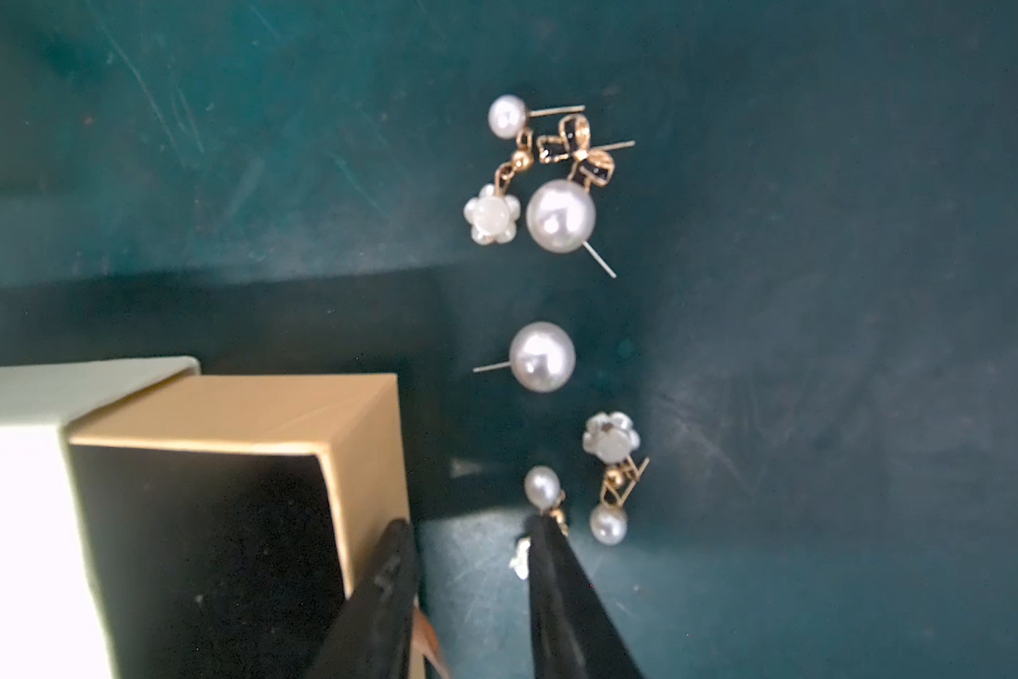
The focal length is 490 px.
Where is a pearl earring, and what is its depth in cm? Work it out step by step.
Location: (608, 437)
Opposite edges: (612, 413), (623, 538)
Size in pixels = √((623 - 612)² + (538 - 413)²) = 125 px
Physical size ≈ 2.8 cm
Depth = focal length · physical size / size in pixels = 490 · 2.8 / 125 = 11.0 cm
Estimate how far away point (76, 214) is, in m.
0.128
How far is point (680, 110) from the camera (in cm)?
10.0
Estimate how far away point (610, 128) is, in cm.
10.2
